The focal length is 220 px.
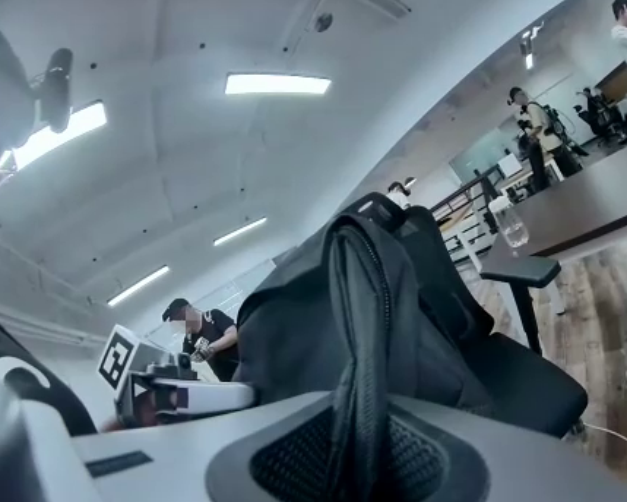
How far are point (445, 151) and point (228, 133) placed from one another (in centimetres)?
426.7

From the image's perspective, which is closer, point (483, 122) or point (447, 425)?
point (447, 425)

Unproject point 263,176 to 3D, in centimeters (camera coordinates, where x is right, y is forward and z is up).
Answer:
(-100.1, 445.0, 147.8)

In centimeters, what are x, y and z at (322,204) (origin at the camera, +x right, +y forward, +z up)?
(17.1, 475.0, 99.6)

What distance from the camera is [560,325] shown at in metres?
0.717

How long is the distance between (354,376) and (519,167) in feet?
10.647

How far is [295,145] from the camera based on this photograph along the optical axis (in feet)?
13.509

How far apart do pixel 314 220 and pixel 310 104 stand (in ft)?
7.635

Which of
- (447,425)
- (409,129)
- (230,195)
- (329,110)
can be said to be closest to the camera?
(447,425)

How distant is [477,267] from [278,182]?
4.029m

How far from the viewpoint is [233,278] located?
4913 millimetres

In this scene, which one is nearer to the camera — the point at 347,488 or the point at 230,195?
the point at 347,488

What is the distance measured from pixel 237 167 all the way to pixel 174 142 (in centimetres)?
128.8

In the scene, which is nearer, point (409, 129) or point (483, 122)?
point (409, 129)

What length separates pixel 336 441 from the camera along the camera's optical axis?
71mm

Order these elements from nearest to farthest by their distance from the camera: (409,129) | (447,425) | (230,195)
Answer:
(447,425), (409,129), (230,195)

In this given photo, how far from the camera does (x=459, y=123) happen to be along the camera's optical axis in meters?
3.917

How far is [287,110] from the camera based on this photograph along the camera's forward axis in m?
3.327

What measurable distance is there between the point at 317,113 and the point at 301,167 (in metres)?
1.154

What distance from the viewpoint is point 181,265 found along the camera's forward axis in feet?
14.323

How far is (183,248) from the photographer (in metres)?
4.369

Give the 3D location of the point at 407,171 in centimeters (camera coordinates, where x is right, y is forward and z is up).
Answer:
(196.2, 449.1, 178.4)

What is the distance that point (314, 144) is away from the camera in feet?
13.286
